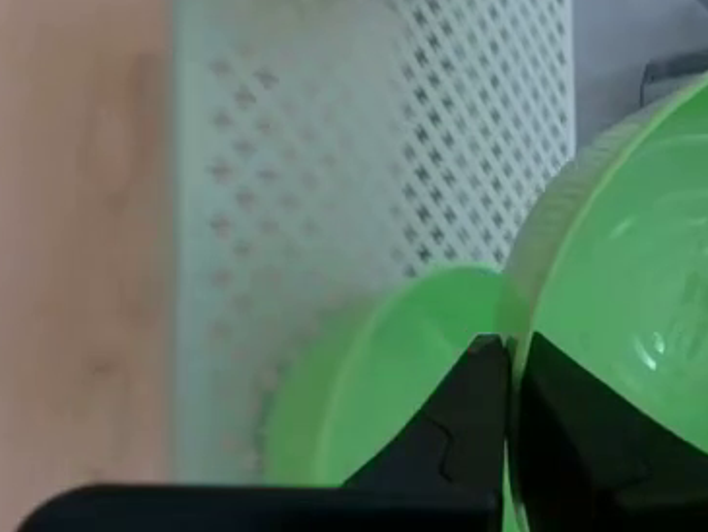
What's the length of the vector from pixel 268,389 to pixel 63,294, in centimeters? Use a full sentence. Pixel 268,389 and pixel 63,294 sit about 14.0 cm from each other.
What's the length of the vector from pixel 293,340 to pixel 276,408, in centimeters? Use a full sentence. Pixel 293,340 and pixel 276,408 sit about 2.2 cm from each other.
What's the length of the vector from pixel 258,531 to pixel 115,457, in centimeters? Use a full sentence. Pixel 258,531 and pixel 115,457 sit about 29.9 cm from each other.
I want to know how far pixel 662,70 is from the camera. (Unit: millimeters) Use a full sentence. Along the camera's viewing axis, pixel 662,70 is 2529 mm out.
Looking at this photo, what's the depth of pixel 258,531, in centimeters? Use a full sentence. Looking through the camera, pixel 258,531 is about 3.7 cm away.
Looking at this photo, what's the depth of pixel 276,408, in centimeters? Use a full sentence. Measured from the camera, pixel 276,408 is 20.5 cm away.
